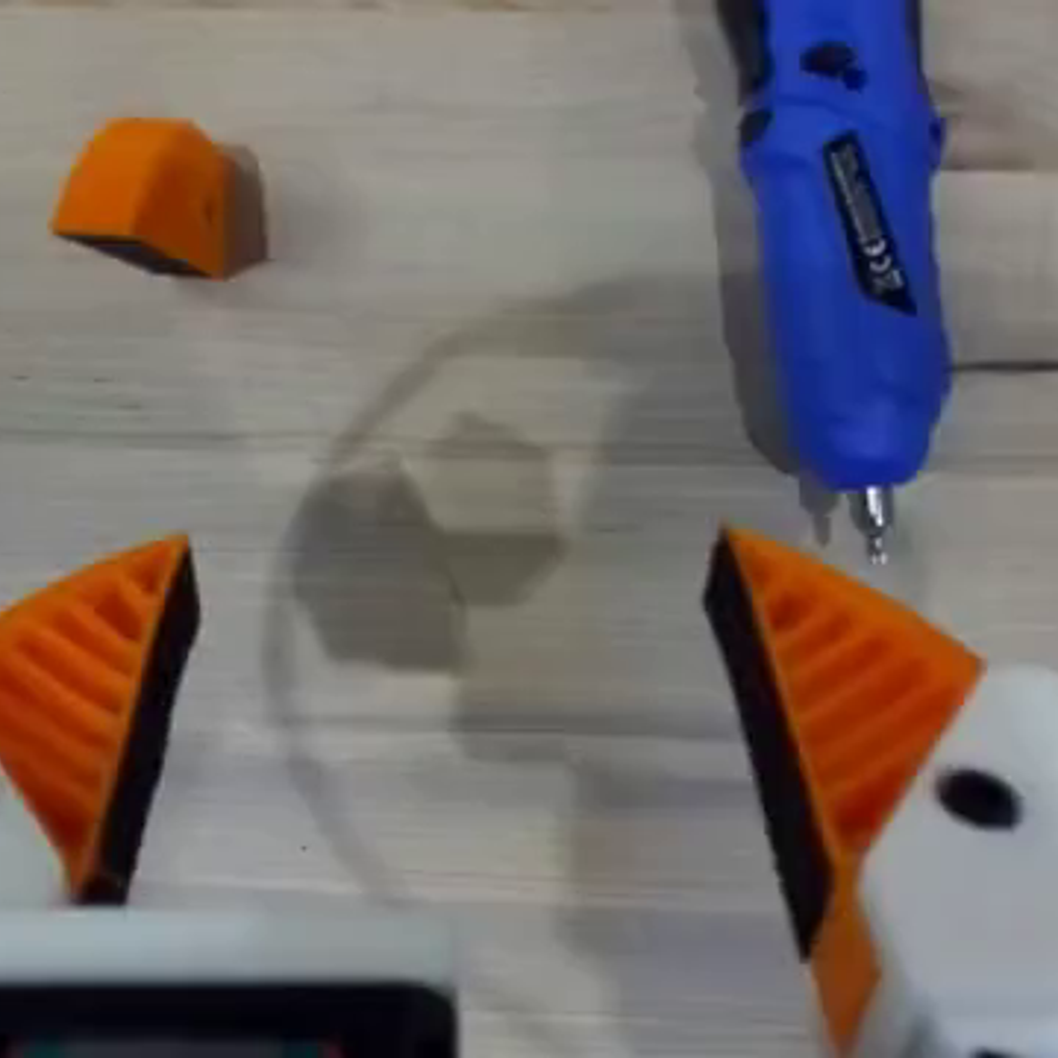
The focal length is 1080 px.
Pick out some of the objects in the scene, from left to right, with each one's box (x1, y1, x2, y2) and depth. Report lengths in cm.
- orange plastic block: [50, 118, 232, 279]; 26.6 cm
- blue electric screwdriver: [720, 0, 949, 561]; 28.5 cm

